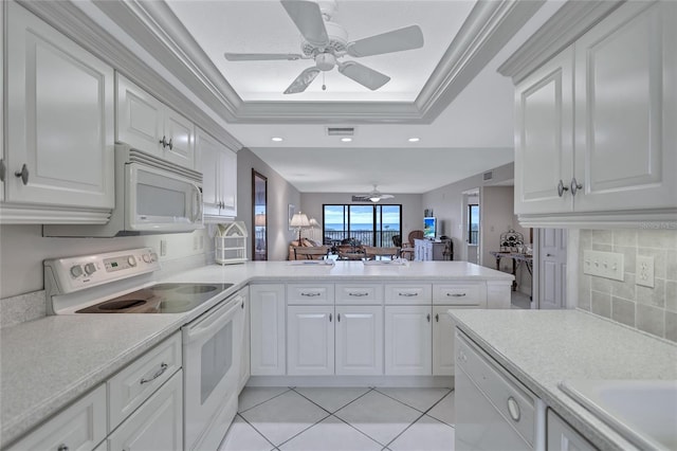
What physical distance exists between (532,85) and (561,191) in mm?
562

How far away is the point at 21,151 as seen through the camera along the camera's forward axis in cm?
104

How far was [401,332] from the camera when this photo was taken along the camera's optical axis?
2.48 metres

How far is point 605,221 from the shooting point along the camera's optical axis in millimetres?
1105

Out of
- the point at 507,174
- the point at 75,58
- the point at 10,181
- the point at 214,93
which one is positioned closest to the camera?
the point at 10,181

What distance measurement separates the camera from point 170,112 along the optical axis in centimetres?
202

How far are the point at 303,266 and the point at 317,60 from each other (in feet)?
6.12

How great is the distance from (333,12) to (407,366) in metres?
2.43

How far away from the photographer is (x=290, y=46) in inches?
80.2

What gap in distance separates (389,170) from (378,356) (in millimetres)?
4529

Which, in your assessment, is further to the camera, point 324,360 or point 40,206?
point 324,360

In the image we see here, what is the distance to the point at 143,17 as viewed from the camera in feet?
4.80

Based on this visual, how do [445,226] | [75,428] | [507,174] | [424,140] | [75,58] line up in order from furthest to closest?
[445,226], [507,174], [424,140], [75,58], [75,428]

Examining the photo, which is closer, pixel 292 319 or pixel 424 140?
pixel 292 319

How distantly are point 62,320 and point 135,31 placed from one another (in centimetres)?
135

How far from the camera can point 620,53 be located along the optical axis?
1033 mm

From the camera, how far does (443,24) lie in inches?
70.2

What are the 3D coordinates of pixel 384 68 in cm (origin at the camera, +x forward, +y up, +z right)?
(231, 116, 34)

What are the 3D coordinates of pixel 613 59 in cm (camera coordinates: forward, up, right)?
(106, 56, 92)

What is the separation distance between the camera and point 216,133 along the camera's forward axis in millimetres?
2732

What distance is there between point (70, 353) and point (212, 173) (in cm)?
182

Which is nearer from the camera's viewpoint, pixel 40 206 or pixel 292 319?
pixel 40 206

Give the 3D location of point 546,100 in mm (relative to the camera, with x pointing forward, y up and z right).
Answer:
(1373, 547, 908)
